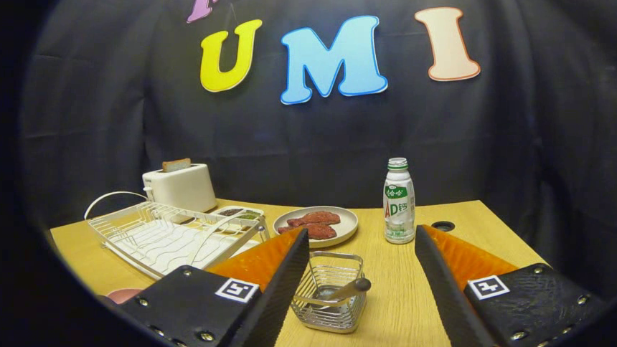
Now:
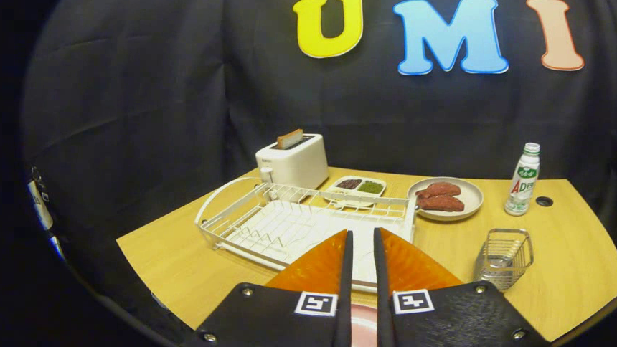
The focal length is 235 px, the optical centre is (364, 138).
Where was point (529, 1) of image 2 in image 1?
[417, 14]
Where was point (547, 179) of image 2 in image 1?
[452, 202]
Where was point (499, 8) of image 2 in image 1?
[382, 26]
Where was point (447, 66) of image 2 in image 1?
[325, 91]
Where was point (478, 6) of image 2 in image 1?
[359, 27]
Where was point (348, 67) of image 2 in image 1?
[239, 99]
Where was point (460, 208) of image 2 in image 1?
[329, 236]
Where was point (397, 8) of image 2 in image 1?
[284, 39]
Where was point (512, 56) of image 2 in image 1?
[395, 73]
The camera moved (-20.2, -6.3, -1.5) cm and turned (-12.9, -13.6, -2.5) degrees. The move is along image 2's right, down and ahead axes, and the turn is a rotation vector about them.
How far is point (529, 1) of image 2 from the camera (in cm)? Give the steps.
In image 1: (417, 14)
Lens distortion: too large to triangulate
Estimated depth: about 48.4 cm
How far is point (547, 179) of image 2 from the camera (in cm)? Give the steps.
In image 1: (452, 202)
Lens distortion: too large to triangulate
Estimated depth: about 61.3 cm
